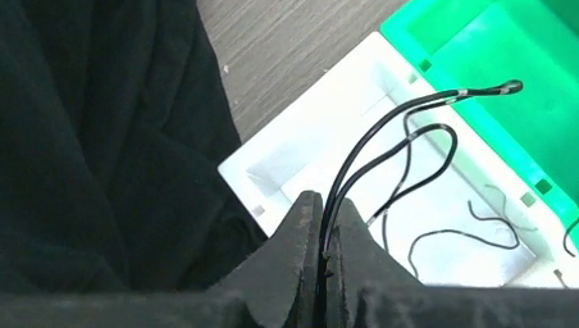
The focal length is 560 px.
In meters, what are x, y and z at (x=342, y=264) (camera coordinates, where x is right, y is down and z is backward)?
(0.009, 0.017, -0.095)

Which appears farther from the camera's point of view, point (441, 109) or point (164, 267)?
point (164, 267)

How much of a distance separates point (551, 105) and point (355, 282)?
1.017 ft

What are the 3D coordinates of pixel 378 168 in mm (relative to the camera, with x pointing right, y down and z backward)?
(61, 3, -371)

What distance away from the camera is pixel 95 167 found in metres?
0.362

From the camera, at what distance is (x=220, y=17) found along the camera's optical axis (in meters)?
0.425

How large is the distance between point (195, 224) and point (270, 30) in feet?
0.508

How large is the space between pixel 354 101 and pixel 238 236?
0.116 meters

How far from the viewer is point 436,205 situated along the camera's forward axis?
35.6cm

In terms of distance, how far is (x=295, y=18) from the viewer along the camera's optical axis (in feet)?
1.342

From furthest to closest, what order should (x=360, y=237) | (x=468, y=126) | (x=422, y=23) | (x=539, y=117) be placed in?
(x=539, y=117), (x=422, y=23), (x=468, y=126), (x=360, y=237)

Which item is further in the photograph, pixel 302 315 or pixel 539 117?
pixel 539 117

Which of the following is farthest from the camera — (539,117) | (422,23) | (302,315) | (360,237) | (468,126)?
(539,117)

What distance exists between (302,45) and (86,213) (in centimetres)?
21.5

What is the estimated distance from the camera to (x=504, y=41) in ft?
1.185

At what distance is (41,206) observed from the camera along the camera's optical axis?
215 millimetres

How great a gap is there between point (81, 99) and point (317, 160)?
0.154m

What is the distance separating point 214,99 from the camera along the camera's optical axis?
1.332ft

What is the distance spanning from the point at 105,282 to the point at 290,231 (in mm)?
122

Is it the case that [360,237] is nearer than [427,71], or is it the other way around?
[360,237]

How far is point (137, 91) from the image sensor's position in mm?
374

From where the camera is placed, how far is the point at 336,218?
124mm

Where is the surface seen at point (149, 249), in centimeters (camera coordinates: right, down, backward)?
(-8.9, 5.4, -36.5)
